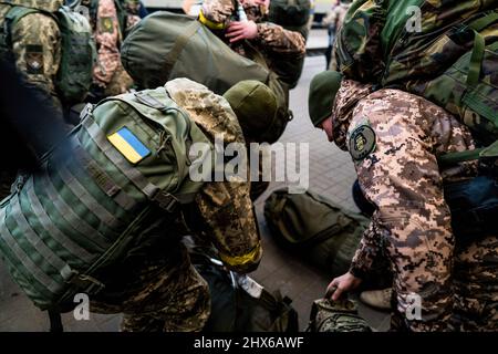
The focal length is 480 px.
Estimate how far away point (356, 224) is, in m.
2.515
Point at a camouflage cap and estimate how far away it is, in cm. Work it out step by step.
Location: (252, 106)
Endpoints: (241, 81), (265, 131)
Span in pixels = sqrt((265 - 241)^2 + (131 - 81)^2) = 55 px
True span ≈ 18.5 cm
Distance = focal length * true span / span in pixels = 480 * 18.5 / 55 = 161.5 cm
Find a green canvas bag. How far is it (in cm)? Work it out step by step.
Location: (196, 60)
Endpoints: (130, 33), (287, 97)
Span in pixels = sqrt((287 - 130)^2 + (97 - 33)^2) = 170 px
True span ≈ 69.6 cm
Distance = focal length * true span / span in pixels = 480 * 69.6 / 170 = 196.5 cm
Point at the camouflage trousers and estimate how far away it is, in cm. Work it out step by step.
Location: (159, 297)
Endpoints: (91, 308), (208, 289)
Span in pixels = sqrt((208 - 91)^2 + (308 - 289)^2) = 119 px
True span ≈ 42.1 cm
Distance = focal length * true span / span in pixels = 480 * 42.1 / 119 = 169.8 cm
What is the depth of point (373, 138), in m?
1.330
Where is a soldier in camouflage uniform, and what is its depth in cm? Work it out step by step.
Location: (206, 218)
Endpoints: (153, 329), (257, 83)
Span in pixels = sqrt((257 - 153)^2 + (329 - 83)^2) = 267 px
True span ≈ 85.9 cm
Distance = focal length * true span / span in pixels = 480 * 85.9 / 267 = 154.4 cm
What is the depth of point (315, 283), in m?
2.467
